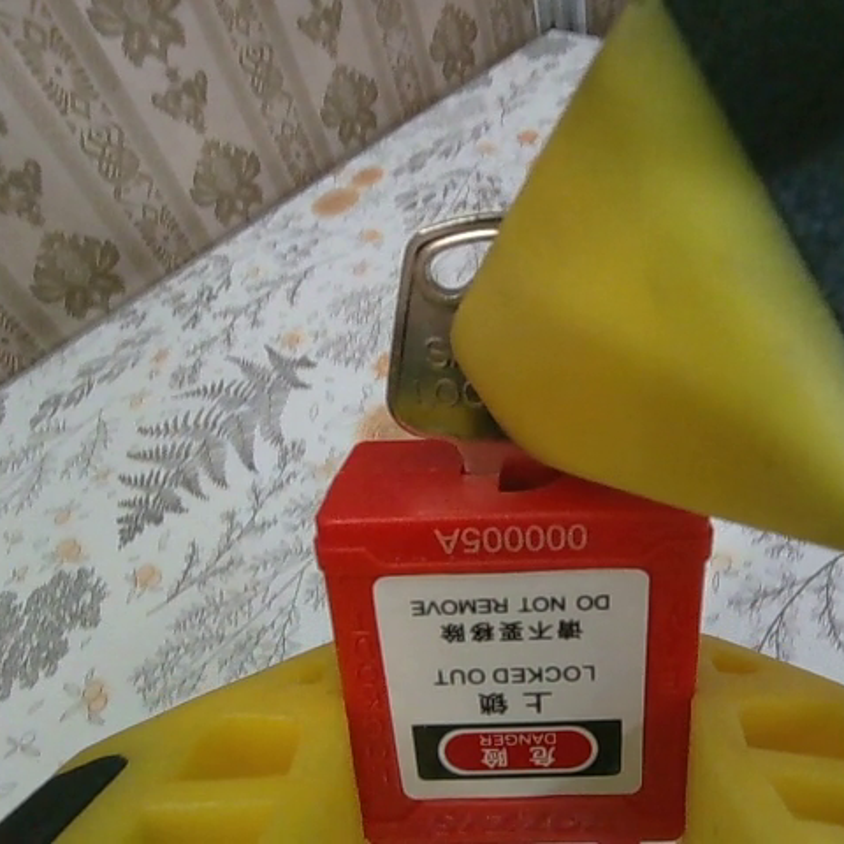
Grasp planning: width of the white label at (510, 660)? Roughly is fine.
Looks like 0.03 m.
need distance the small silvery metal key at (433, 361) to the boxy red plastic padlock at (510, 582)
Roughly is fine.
That's roughly 0.02 m.
